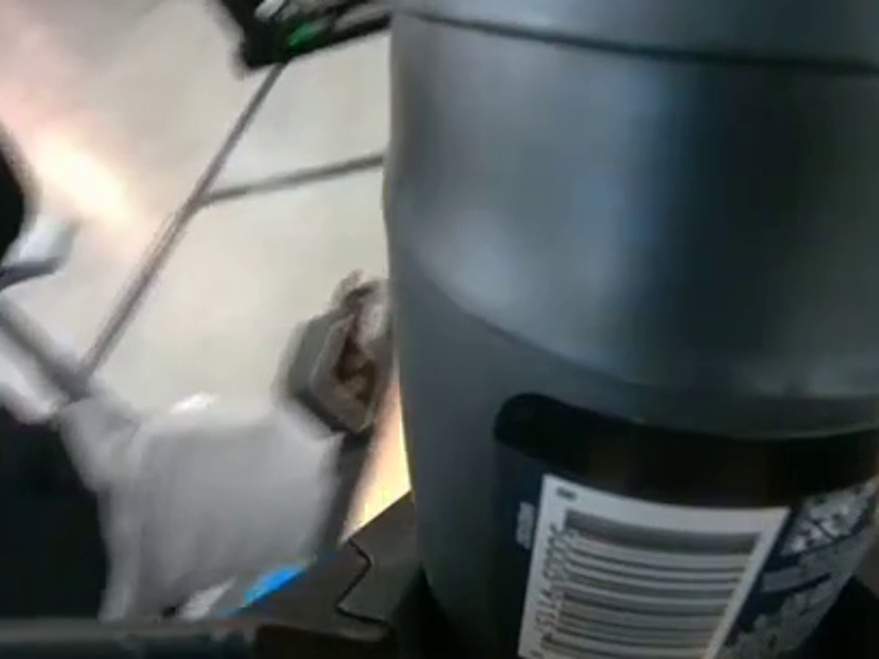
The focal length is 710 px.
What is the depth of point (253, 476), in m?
0.732
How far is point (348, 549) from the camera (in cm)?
7.2
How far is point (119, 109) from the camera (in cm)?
323.1
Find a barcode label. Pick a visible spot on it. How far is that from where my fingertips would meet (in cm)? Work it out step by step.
Where the fingertips would meet: pixel (593, 482), depth ~ 10.9 cm
Barcode label: pixel (642, 565), depth ~ 5.4 cm
Ahead = object depth - fingertip depth = 5.4 - 10.9 = -5.5 cm
Right of the fingertips ~ -0.1 cm
Down from the fingertips ~ -0.3 cm
Straight-line distance = sqrt(ahead**2 + right**2 + down**2) = sqrt((-5.5)**2 + (-0.1)**2 + (-0.3)**2) = 5.5 cm
